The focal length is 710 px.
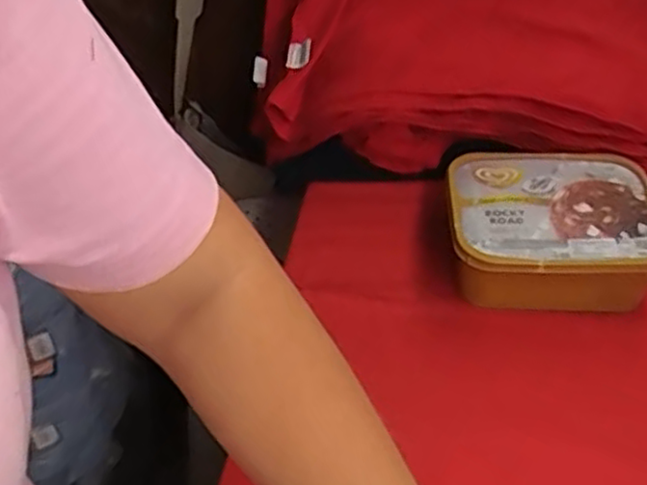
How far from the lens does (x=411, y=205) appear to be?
0.781 m

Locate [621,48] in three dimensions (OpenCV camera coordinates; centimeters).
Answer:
(34.5, -22.4, 80.2)

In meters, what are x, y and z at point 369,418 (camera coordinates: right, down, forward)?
(0.024, 0.092, 0.368)

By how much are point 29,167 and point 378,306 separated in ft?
1.415

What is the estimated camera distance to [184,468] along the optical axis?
1217 millimetres

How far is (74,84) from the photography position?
0.902 ft

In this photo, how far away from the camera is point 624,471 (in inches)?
20.53

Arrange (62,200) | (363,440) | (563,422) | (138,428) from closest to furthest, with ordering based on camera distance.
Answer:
(62,200), (363,440), (563,422), (138,428)

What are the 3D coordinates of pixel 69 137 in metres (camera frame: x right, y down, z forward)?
(-0.097, -0.040, 0.278)

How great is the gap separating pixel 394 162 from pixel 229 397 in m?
0.461

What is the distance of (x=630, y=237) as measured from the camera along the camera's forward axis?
635 millimetres

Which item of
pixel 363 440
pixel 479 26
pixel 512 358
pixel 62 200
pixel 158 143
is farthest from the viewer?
pixel 479 26

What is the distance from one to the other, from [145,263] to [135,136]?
2.19 inches

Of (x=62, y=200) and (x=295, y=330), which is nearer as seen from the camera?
(x=62, y=200)

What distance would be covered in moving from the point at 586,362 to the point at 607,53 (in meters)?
0.385

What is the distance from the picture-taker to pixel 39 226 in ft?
0.938

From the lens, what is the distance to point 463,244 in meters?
0.617

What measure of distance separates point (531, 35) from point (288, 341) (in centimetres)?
58.5

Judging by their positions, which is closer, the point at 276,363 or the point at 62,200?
the point at 62,200

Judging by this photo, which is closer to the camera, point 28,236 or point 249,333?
point 28,236

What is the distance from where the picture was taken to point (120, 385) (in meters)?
1.221

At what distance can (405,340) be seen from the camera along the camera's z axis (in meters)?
0.628

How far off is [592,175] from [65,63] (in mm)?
569
